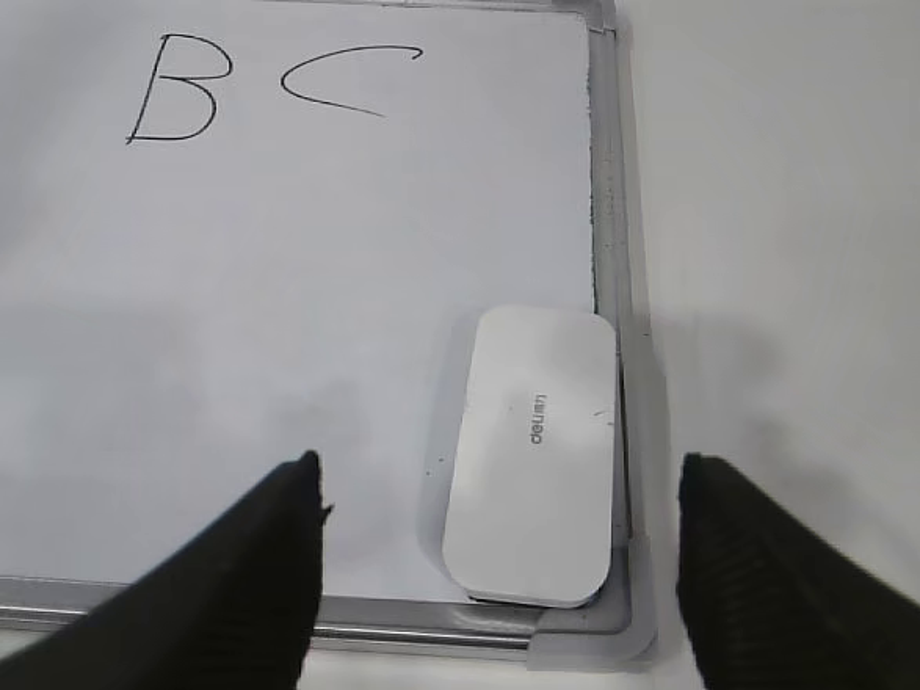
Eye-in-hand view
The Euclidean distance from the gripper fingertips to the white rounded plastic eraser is one hundred seventy-seven millimetres.
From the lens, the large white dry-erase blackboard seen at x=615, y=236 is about four hundred nineteen millimetres away.
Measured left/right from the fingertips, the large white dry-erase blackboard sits seventy millimetres to the right.
